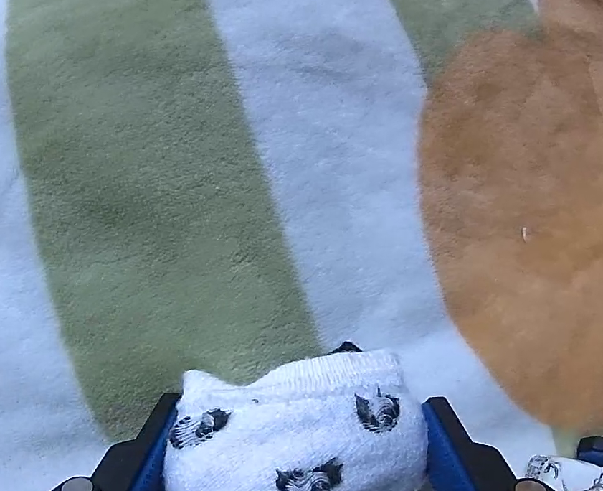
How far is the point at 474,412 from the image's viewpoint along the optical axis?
0.400ft

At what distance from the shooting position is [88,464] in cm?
10.1

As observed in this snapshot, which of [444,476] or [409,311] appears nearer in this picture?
[444,476]

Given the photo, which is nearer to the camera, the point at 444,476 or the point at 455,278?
the point at 444,476

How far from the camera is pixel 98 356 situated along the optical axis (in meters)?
0.10

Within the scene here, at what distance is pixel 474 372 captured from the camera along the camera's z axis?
0.410 ft

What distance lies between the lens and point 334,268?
0.12 metres

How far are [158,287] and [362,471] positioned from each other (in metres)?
0.07

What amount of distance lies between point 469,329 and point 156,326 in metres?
0.09

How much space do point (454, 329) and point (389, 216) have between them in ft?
0.13

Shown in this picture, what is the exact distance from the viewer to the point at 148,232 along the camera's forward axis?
4.53 inches

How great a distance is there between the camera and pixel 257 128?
4.97 inches

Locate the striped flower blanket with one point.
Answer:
(133,174)

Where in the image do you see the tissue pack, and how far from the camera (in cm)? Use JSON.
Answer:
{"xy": [577, 483], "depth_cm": 10.2}

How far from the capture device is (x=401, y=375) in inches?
4.51

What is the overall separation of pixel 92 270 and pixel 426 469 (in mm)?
104

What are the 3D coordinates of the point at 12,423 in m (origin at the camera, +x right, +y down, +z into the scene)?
(-0.081, 0.046, 0.097)

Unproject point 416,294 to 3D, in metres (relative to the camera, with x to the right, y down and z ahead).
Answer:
(0.034, 0.014, 0.128)
